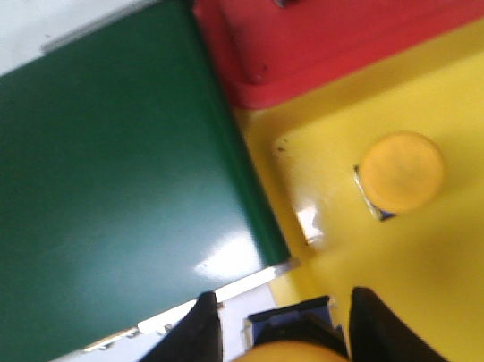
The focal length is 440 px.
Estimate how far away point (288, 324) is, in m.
0.100
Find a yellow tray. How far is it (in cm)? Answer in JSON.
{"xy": [471, 268], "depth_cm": 26.3}
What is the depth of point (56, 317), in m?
0.220
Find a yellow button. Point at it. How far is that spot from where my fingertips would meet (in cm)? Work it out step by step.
Where the fingertips would meet: pixel (294, 324), depth: about 11.7 cm
Yellow button: pixel (400, 170), depth: about 19.8 cm
Forward = object depth - fingertip depth = 19.8 - 11.7 = 8.1 cm
Right of the fingertips: about 4.9 cm
Down from the fingertips: about -4.7 cm
Total distance = sqrt(forward^2 + right^2 + down^2) = sqrt(8.1^2 + 4.9^2 + (-4.7)^2) = 10.6 cm
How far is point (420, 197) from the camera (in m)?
0.196
